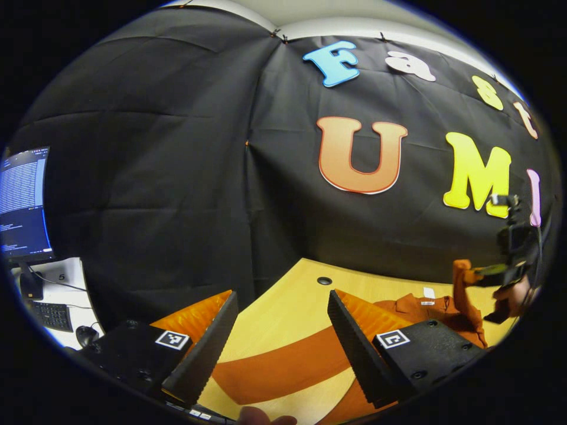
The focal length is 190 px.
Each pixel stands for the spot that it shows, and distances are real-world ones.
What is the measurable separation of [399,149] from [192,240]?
2.610 ft

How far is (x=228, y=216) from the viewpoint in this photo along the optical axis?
68.6cm

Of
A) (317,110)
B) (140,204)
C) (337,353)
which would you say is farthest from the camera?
(317,110)

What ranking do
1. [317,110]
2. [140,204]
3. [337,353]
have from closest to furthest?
[337,353]
[140,204]
[317,110]

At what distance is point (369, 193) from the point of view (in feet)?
1.870

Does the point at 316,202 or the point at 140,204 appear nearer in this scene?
the point at 140,204

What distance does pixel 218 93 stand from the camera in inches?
21.90

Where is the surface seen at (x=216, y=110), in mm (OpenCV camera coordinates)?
(-249, -428, 574)

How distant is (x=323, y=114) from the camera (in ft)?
2.007

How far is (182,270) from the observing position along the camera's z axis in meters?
0.586

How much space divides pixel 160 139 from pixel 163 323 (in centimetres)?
62.5

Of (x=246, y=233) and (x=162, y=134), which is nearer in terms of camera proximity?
(x=162, y=134)

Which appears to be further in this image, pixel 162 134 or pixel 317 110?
pixel 317 110

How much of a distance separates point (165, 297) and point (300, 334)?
0.525m

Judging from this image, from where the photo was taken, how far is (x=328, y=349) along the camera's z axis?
0.957ft

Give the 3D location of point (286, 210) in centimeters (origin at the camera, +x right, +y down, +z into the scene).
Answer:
(1.0, -0.9, 73.1)

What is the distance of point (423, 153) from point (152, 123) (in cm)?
89.8

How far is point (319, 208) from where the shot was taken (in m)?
0.655

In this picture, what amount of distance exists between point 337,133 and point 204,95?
51.6 cm

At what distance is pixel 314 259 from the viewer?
752 millimetres

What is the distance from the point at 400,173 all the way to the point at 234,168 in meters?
0.589

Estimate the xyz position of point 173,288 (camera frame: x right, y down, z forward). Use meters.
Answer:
(-0.411, 0.320, 0.562)

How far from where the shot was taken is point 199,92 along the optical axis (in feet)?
1.663
